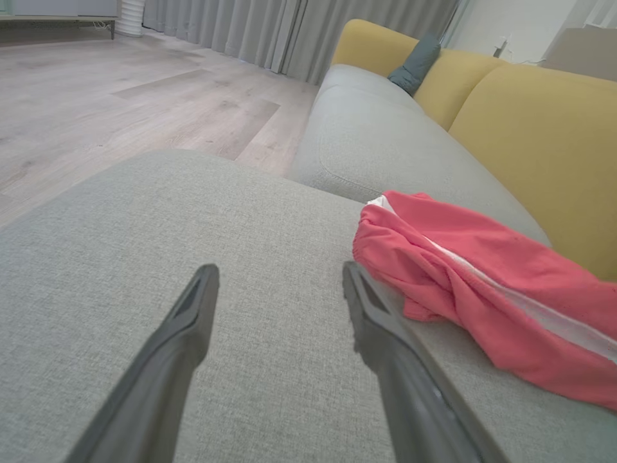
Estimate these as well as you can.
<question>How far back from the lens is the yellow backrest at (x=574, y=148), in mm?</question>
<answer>798 mm</answer>
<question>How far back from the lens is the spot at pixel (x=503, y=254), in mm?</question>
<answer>262 mm</answer>
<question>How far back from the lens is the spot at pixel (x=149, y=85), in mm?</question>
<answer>1743 mm</answer>
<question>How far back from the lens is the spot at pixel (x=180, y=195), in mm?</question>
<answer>318 mm</answer>
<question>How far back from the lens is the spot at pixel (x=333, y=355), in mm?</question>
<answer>211 mm</answer>
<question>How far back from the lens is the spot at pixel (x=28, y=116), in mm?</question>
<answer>1048 mm</answer>
